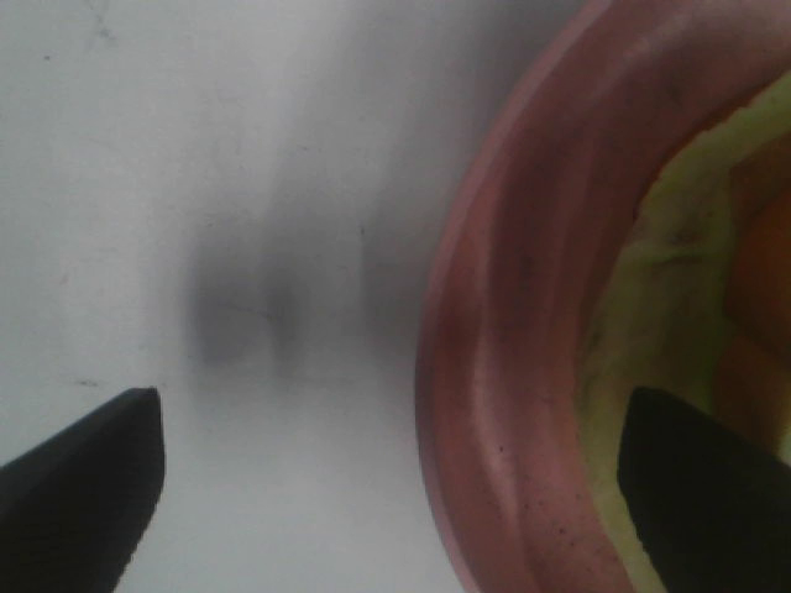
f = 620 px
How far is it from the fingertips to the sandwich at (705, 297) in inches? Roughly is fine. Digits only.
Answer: 3
